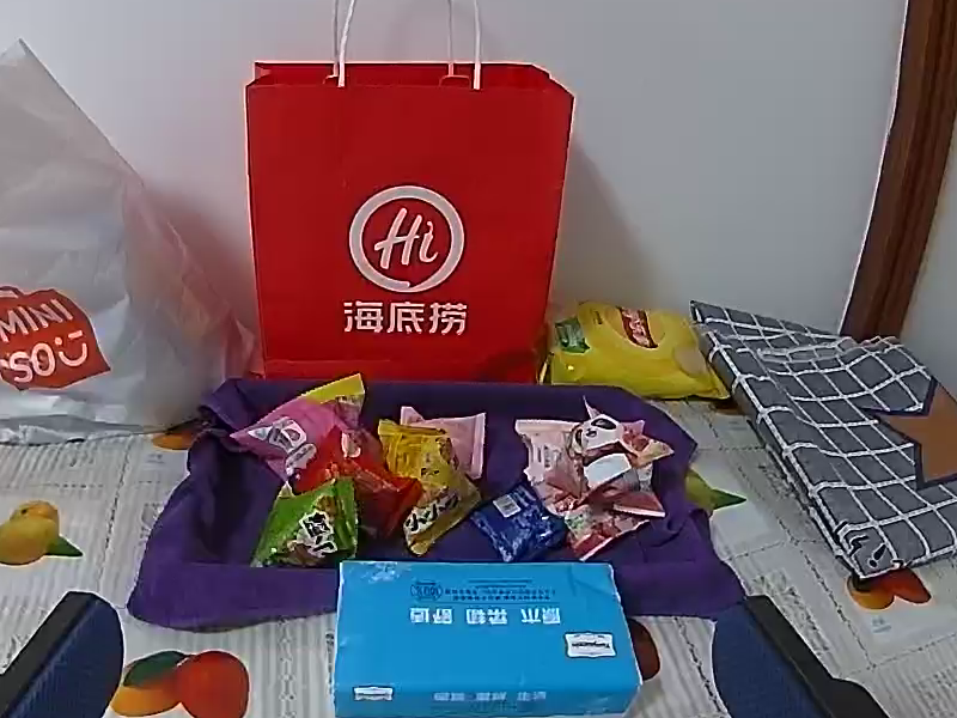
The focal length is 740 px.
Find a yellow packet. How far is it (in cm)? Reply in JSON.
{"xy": [626, 347], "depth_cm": 63.4}
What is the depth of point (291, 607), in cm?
41.5
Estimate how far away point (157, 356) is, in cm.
52.4
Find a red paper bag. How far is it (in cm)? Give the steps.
Location: (407, 190)
Opposite edges: (248, 153), (566, 157)
Apparent size = √((566 - 248)² + (157 - 153)²) = 318 px
Real size ≈ 22.3 cm
Depth = focal length · real size / apparent size = 740 · 22.3 / 318 = 51.9 cm
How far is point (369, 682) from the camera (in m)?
0.332
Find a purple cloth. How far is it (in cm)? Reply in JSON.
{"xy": [194, 574], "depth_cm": 40.4}
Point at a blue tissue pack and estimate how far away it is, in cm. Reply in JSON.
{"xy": [440, 645], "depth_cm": 34.7}
